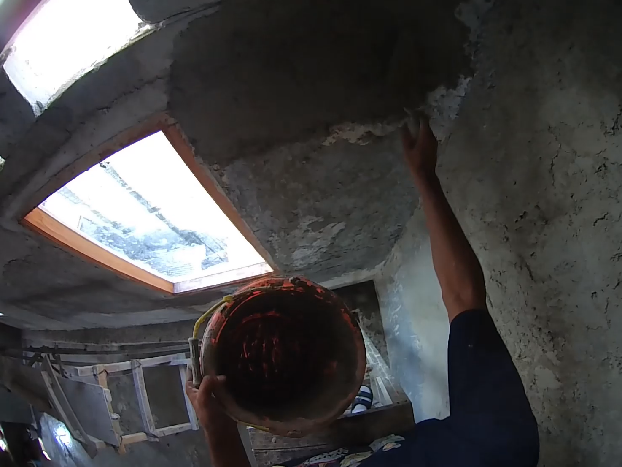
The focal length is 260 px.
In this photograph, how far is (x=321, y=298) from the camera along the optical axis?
1.569ft

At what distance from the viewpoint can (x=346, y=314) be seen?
480mm

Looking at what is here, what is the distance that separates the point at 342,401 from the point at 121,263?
118.9cm

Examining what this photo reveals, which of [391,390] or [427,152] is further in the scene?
[391,390]

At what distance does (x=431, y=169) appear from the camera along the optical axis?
1.561 ft

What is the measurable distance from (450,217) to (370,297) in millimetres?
1993

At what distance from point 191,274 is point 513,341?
1550mm

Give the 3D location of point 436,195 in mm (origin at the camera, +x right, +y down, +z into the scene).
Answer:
(242, -73, 456)

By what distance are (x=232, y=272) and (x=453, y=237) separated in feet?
4.444

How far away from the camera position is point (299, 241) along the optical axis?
3.697 ft

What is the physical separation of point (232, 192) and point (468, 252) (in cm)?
60.4

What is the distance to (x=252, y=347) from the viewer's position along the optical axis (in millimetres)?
557

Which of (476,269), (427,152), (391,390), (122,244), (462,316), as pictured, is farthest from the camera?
(122,244)

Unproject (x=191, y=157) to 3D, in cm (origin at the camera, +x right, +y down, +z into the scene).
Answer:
(-28.0, -17.5, 54.4)

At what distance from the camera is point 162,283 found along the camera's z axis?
1.315m

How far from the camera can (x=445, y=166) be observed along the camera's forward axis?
73.9cm

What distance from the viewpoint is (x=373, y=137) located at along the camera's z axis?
63.3 cm

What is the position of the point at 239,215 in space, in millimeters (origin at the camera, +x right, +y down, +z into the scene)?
(-235, -60, 830)

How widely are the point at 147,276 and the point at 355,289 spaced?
1.792 metres

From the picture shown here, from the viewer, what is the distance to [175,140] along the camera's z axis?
1.594 ft

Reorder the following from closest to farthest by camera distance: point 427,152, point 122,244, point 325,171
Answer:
point 427,152 → point 325,171 → point 122,244

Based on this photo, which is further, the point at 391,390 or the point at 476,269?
the point at 391,390
